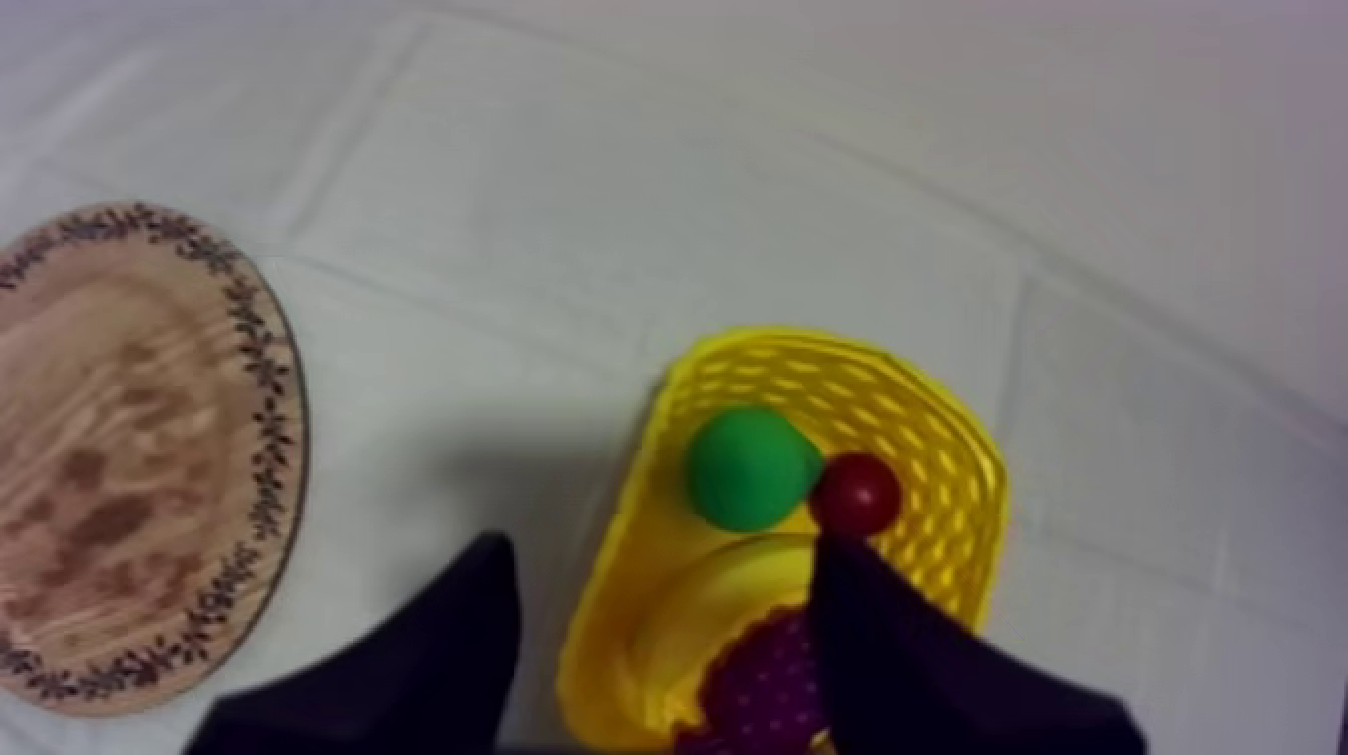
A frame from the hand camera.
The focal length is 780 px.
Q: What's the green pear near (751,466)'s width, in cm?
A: My estimate is 6.4 centimetres.
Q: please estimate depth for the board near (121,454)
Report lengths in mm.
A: It's 349 millimetres away.
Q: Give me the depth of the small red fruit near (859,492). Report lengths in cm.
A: Estimated at 39.4 centimetres.
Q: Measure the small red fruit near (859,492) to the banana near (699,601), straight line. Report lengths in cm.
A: About 10.0 centimetres apart.
